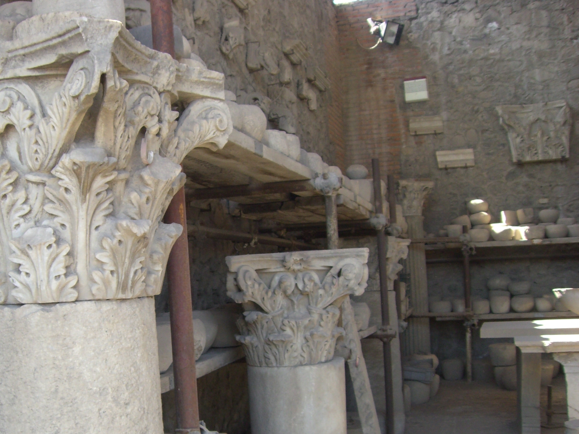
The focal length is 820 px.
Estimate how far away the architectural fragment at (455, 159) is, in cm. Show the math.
Opposite edges: (437, 160), (474, 157)
True size ≈ 38.5 cm
Size in pixels = √((474 - 437)² + (160 - 157)²) = 37 px
Depth = focal length × true size / size in pixels = 820 × 38.5 / 37 = 853.2 cm
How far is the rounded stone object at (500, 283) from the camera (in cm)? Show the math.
Opposite edges: (487, 281), (510, 281)
True size ≈ 22.7 cm
Size in pixels = 510 - 487 = 23 px
Depth = focal length × true size / size in pixels = 820 × 22.7 / 23 = 809.3 cm
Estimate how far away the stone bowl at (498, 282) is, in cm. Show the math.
Opposite edges: (487, 281), (510, 281)
True size ≈ 22.4 cm
Size in pixels = 510 - 487 = 23 px
Depth = focal length × true size / size in pixels = 820 × 22.4 / 23 = 798.6 cm
